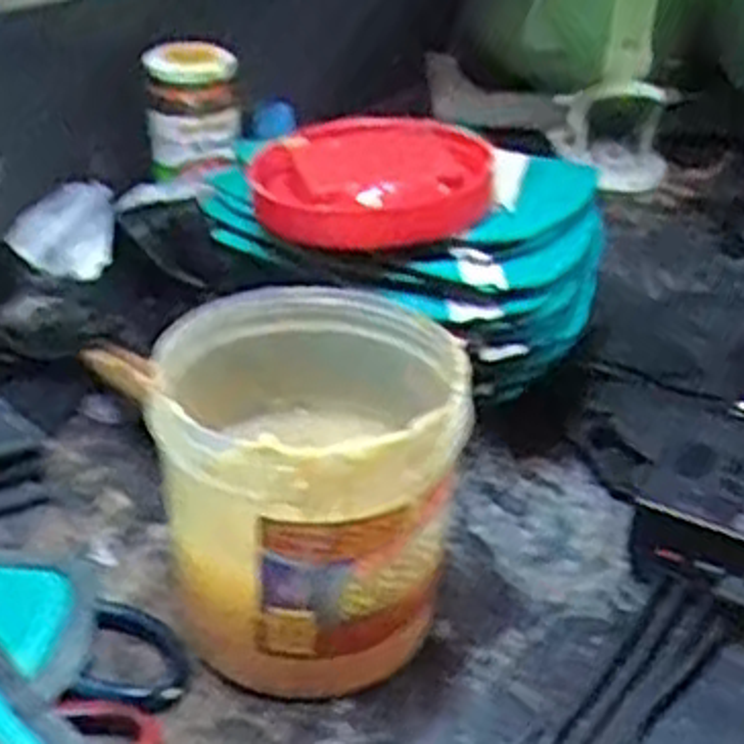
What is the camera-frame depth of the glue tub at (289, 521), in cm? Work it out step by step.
Edge pixels: (307, 287), (307, 699)
Real size across the view ≈ 17.0 cm
Size in the image = 699 - 287 = 412 px
Focal length ≈ 1150 px
Depth = focal length · real size / size in the image = 1150 · 17.0 / 412 = 47.5 cm
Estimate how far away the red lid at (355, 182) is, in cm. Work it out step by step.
Edge pixels: (246, 179), (493, 179)
Real size across the view ≈ 12.1 cm
Size in the image = 493 - 246 = 247 px
Depth = focal length · real size / size in the image = 1150 · 12.1 / 247 = 56.3 cm
